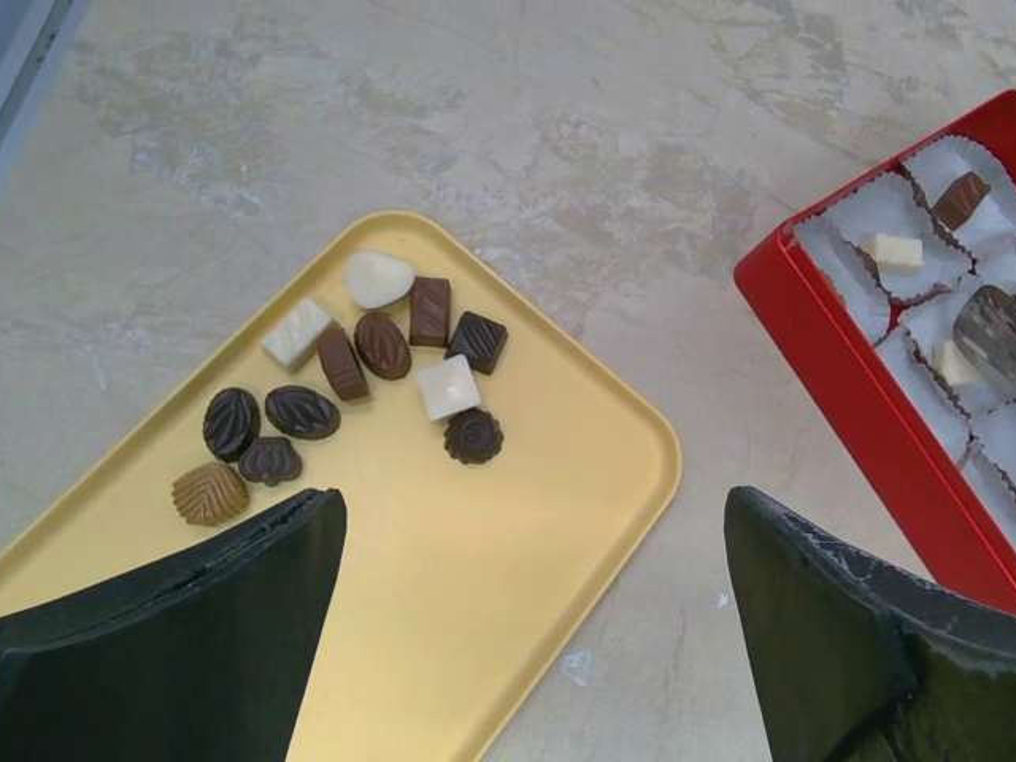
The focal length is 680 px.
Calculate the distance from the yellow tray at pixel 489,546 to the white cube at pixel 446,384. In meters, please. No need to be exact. 0.08 m
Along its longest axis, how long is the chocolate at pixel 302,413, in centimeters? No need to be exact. 4 cm
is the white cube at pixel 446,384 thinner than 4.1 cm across yes
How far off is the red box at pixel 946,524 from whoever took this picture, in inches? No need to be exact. 14 in
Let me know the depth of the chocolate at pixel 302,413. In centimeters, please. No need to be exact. 33 cm
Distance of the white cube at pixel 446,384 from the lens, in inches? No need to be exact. 13 in
